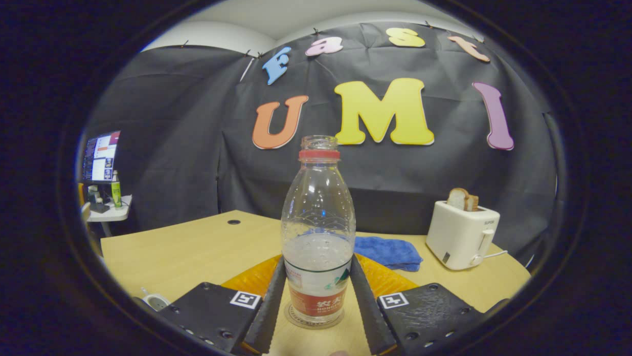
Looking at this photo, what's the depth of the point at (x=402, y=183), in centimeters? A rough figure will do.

Estimated at 45 centimeters.

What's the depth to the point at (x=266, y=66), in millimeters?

Depth: 862 millimeters.

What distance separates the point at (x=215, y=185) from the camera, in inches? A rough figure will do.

It's about 34 inches away.

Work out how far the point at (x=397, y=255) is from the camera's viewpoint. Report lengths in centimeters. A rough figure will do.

Close to 33 centimeters.

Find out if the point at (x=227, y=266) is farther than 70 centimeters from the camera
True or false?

False

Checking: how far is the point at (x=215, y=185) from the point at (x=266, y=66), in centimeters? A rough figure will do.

They're about 98 centimeters apart.

